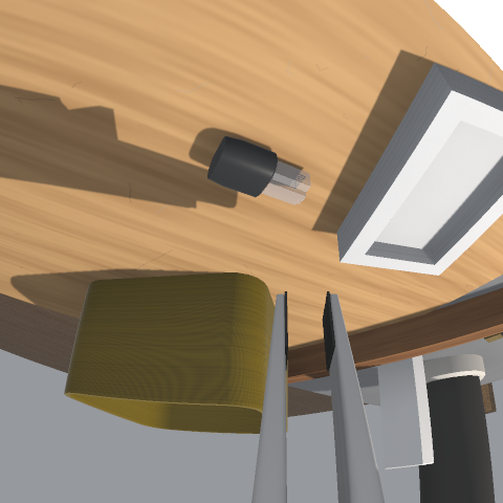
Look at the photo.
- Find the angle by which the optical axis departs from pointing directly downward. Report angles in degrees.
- 56 deg.
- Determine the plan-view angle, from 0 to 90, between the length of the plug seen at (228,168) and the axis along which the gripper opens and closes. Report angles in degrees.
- 28 deg.
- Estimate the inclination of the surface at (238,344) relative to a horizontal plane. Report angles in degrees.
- 90 deg.
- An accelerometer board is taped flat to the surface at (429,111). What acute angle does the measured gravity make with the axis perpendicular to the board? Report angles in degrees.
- 90 deg.
